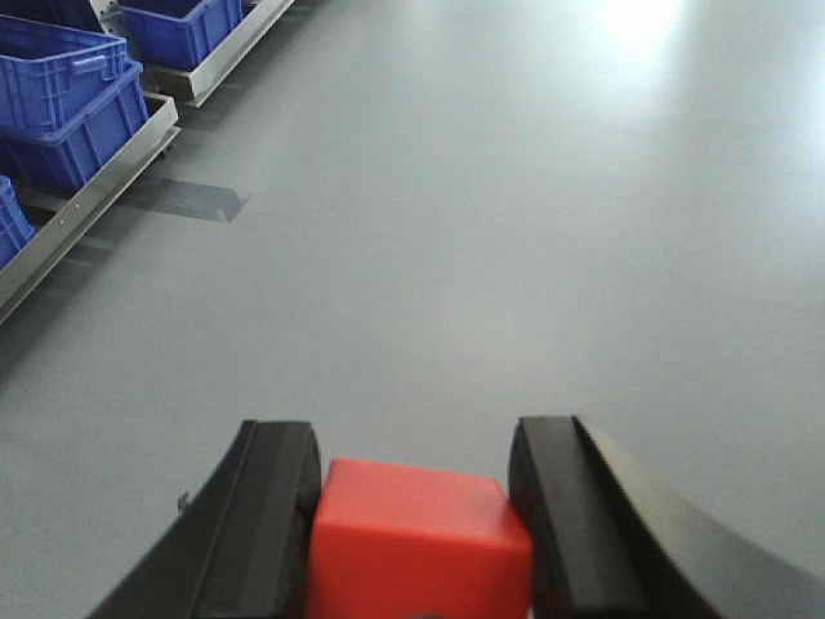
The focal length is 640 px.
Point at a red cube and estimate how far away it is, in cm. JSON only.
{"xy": [410, 542], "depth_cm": 10.0}
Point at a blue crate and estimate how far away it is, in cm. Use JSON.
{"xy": [175, 32], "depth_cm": 181.8}
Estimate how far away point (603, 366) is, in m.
1.293
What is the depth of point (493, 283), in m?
1.480
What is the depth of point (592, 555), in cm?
8.9
